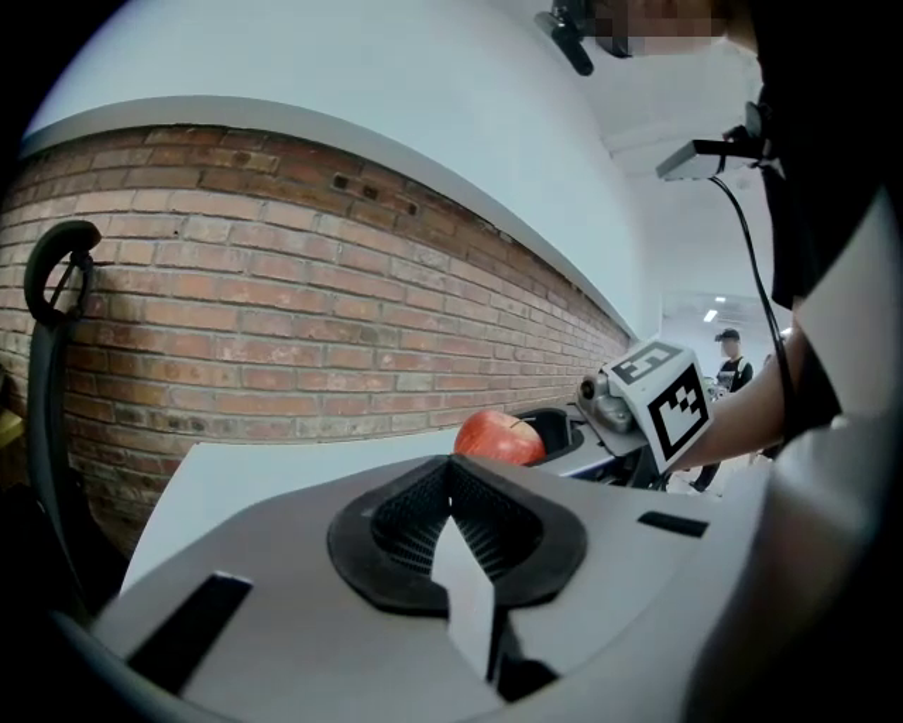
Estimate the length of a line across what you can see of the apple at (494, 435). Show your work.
Physical size ≈ 6.9 cm
Endpoints: (460, 429), (543, 444)
Apparent size = √((543 - 460)² + (444 - 429)²) = 84 px
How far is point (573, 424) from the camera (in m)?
0.17
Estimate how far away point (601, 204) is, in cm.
97.3
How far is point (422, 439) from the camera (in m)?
0.61
